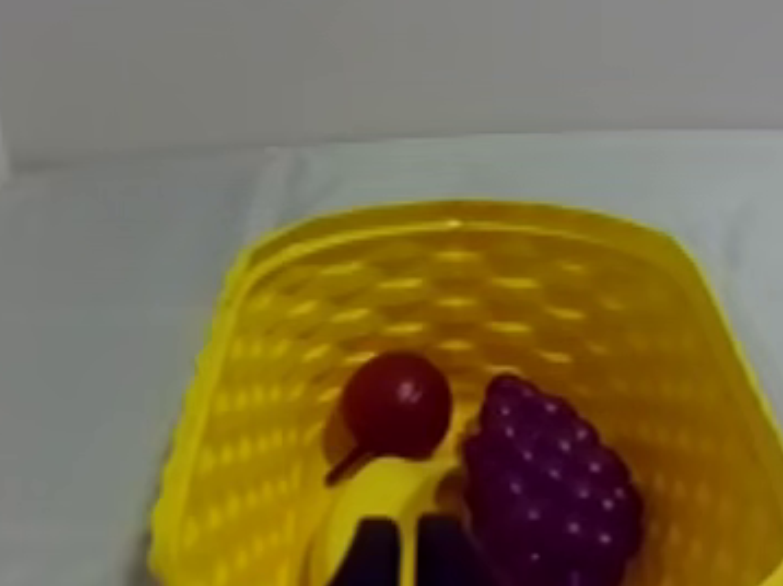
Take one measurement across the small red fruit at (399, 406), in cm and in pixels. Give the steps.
Actual size ~ 5.1 cm
Opposite edges: (338, 423), (452, 393)
Apparent size = sqrt((452 - 338)**2 + (423 - 393)**2) = 118 px
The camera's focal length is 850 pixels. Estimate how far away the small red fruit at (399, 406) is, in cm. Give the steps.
Distance from the camera = focal length * actual size / apparent size = 850 * 5.1 / 118 = 36.7 cm
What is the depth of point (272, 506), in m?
0.320
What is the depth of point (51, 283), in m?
0.553
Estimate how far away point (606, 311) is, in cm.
35.7
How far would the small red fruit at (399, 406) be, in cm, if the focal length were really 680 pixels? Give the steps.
Distance from the camera = focal length * actual size / apparent size = 680 * 5.1 / 118 = 29.4 cm
